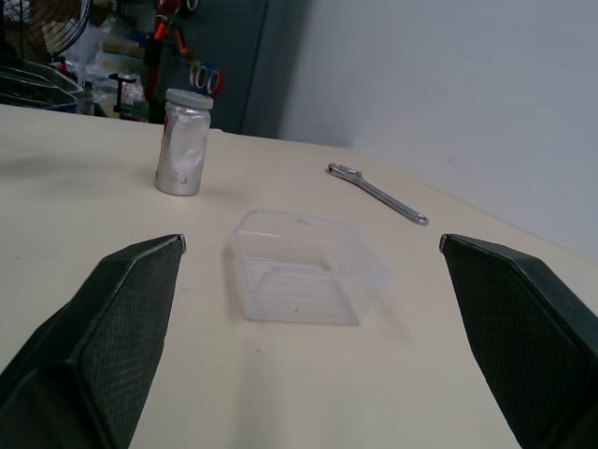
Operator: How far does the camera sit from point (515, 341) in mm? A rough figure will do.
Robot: 70 millimetres
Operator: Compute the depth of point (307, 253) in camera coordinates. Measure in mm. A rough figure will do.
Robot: 350 millimetres
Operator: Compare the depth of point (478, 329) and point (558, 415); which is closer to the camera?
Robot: point (558, 415)
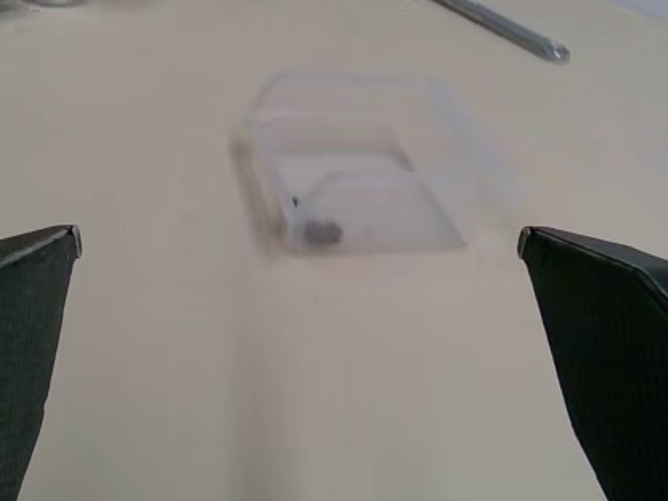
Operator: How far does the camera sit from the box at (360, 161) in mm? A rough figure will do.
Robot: 353 millimetres
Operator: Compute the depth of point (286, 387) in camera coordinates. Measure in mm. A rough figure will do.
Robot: 233 millimetres
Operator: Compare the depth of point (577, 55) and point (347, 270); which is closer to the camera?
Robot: point (347, 270)
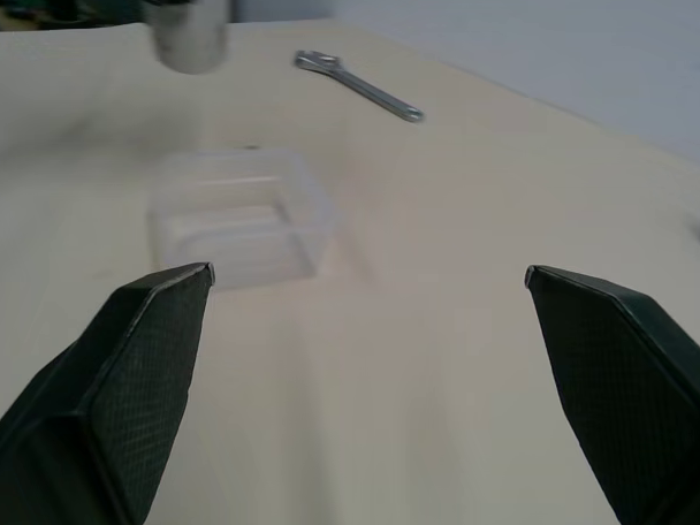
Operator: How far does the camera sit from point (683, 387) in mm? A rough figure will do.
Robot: 59 millimetres
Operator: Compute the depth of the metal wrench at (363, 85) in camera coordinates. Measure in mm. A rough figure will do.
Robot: 581 millimetres
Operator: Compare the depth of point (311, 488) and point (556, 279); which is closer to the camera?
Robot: point (556, 279)
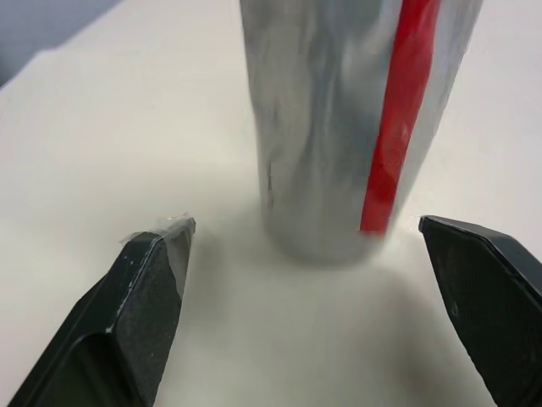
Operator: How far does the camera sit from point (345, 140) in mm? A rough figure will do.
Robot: 67 millimetres
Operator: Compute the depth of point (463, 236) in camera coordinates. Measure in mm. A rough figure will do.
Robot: 77 millimetres
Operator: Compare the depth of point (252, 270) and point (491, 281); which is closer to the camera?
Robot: point (491, 281)
